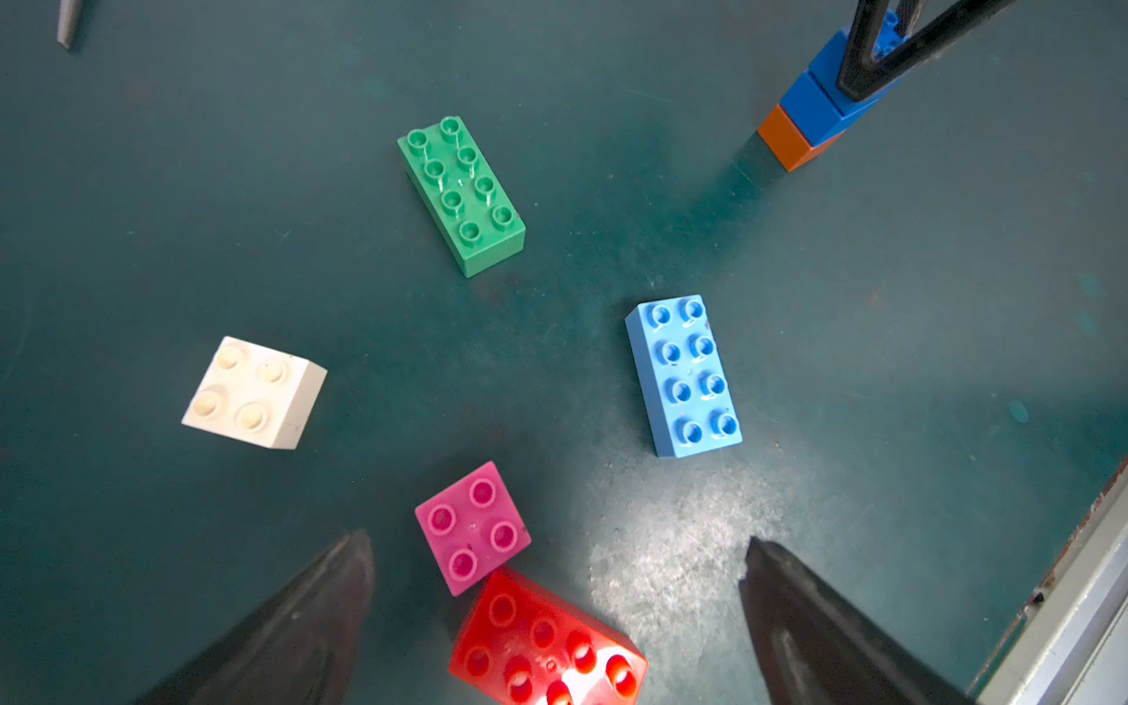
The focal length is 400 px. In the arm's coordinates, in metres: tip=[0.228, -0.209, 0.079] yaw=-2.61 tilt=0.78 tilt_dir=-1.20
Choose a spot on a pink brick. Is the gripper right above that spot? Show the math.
Pink brick: at (472, 524)
Going straight down, the gripper lands at: (534, 529)
Offset right in the picture ≈ -0.024 m
Offset up in the picture ≈ 0.003 m
Picture right, in the arm's axes = (cos(yaw), sin(yaw)) = (cos(-2.61), sin(-2.61)) = (-0.862, -0.507)
Picture up, in the arm's axes = (-sin(yaw), cos(yaw)) = (0.507, -0.862)
Move = offset right × picture right + offset up × picture up = -0.024 × (-0.862, -0.507) + 0.003 × (0.507, -0.862) = (0.022, 0.010) m
New position = tip + move = (0.228, -0.209) + (0.022, 0.010) = (0.250, -0.199) m
Distance to move = √(0.022² + 0.010²) = 0.024 m
Lined up (within 0.02 m)? 0.024 ≥ 0.02, so no
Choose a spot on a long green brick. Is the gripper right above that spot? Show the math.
Long green brick: at (472, 209)
Going straight down, the gripper lands at: (534, 529)
Offset right in the picture ≈ -0.031 m
Offset up in the picture ≈ 0.124 m
Picture right, in the arm's axes = (cos(yaw), sin(yaw)) = (cos(-2.61), sin(-2.61)) = (-0.862, -0.507)
Picture up, in the arm's axes = (-sin(yaw), cos(yaw)) = (0.507, -0.862)
Move = offset right × picture right + offset up × picture up = -0.031 × (-0.862, -0.507) + 0.124 × (0.507, -0.862) = (0.090, -0.091) m
New position = tip + move = (0.228, -0.209) + (0.090, -0.091) = (0.318, -0.300) m
Distance to move = √(0.090² + (-0.091)²) = 0.128 m
Lined up (within 0.02 m)? 0.128 ≥ 0.02, so no
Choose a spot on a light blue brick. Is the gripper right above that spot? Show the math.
Light blue brick: at (683, 380)
Going straight down, the gripper lands at: (534, 529)
Offset right in the picture ≈ 0.059 m
Offset up in the picture ≈ 0.055 m
Picture right, in the arm's axes = (cos(yaw), sin(yaw)) = (cos(-2.61), sin(-2.61)) = (-0.862, -0.507)
Picture up, in the arm's axes = (-sin(yaw), cos(yaw)) = (0.507, -0.862)
Move = offset right × picture right + offset up × picture up = 0.059 × (-0.862, -0.507) + 0.055 × (0.507, -0.862) = (-0.023, -0.077) m
New position = tip + move = (0.228, -0.209) + (-0.023, -0.077) = (0.205, -0.286) m
Distance to move = √((-0.023)² + (-0.077)²) = 0.080 m
Lined up (within 0.02 m)? 0.080 ≥ 0.02, so no
